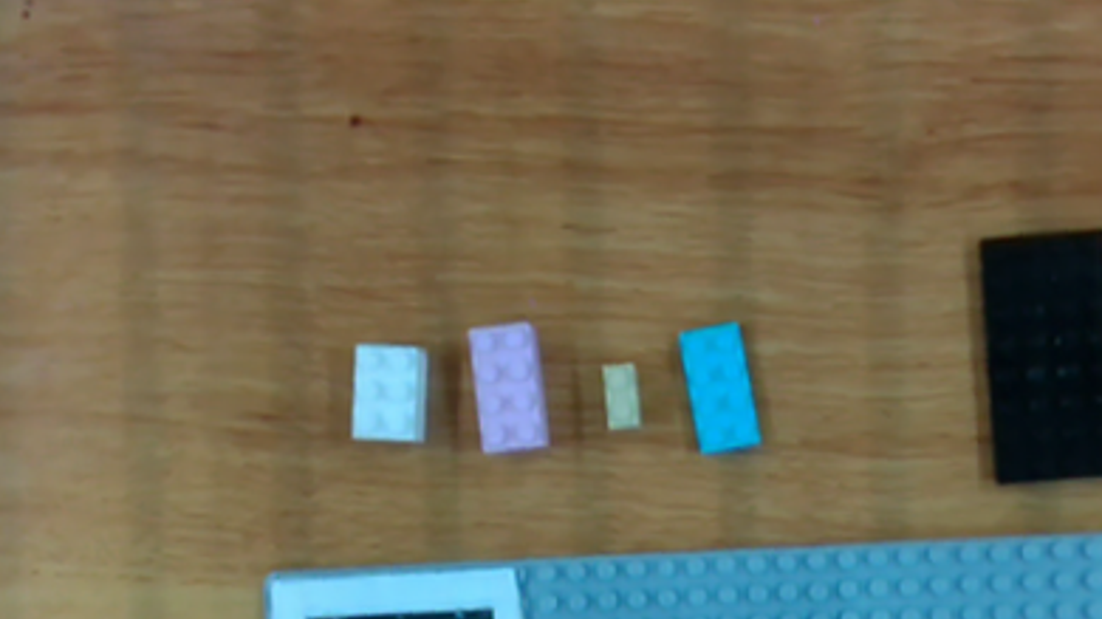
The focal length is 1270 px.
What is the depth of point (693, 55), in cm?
34.0
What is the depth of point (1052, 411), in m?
0.333
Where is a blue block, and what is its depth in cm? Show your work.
Position in the image: (716, 366)
Opposite edges: (708, 330), (732, 449)
Span in pixels = sqrt((732 - 708)^2 + (449 - 330)^2) = 121 px
True span: about 3.2 cm
Depth = focal length * true span / span in pixels = 1270 * 3.2 / 121 = 33.6 cm
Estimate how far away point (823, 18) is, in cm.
33.8
